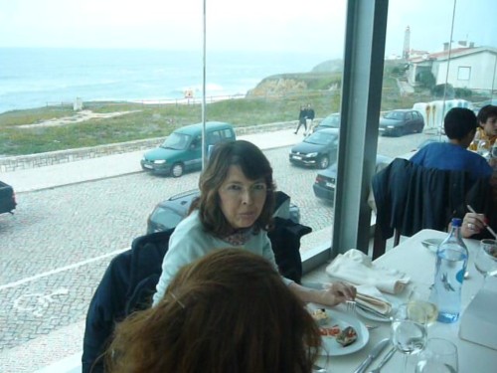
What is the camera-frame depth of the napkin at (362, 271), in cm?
180.0
